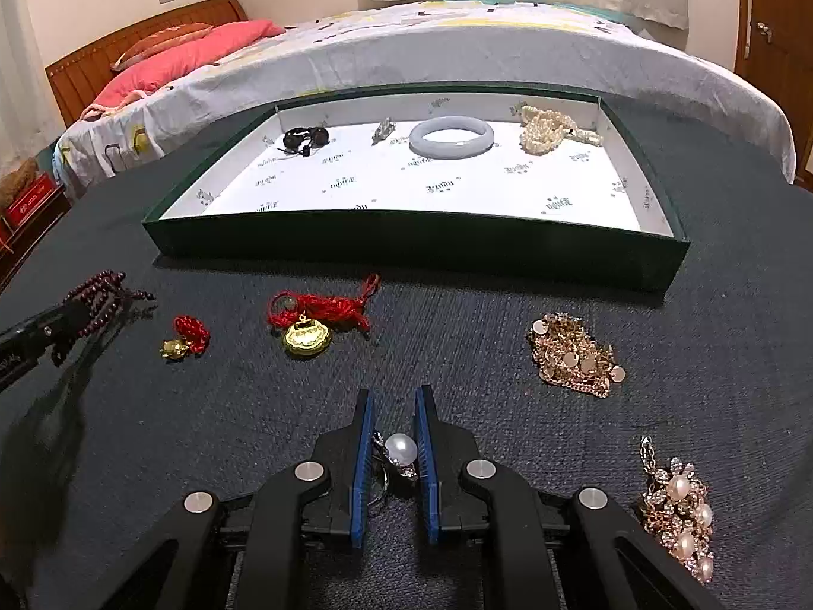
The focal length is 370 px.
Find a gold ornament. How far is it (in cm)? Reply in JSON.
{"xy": [306, 337], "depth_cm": 15.6}
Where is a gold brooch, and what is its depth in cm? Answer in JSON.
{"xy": [567, 356], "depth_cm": 13.3}
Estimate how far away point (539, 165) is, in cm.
23.3
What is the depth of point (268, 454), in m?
0.13
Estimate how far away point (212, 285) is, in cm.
20.1
